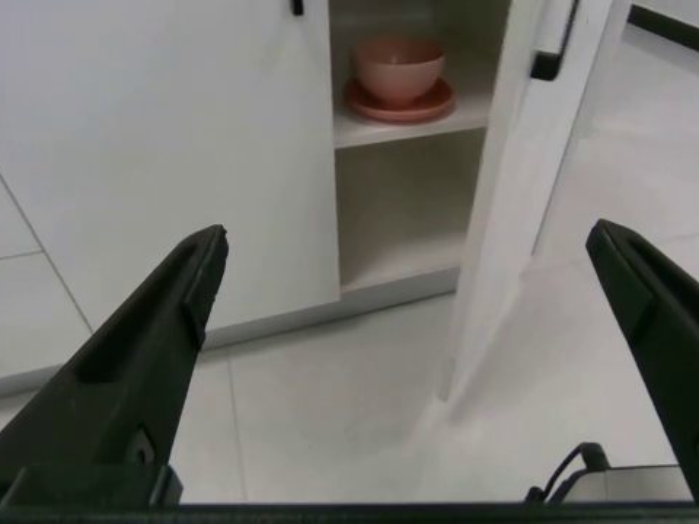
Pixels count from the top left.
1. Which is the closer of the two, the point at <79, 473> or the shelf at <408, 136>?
the point at <79, 473>
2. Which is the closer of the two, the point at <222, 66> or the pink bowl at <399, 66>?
the point at <222, 66>
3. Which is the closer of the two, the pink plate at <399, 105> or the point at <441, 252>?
the pink plate at <399, 105>
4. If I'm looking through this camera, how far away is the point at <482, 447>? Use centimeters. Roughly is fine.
approximately 72 centimeters
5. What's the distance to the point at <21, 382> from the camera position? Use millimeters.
approximately 778 millimeters
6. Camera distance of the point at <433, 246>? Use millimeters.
approximately 861 millimeters
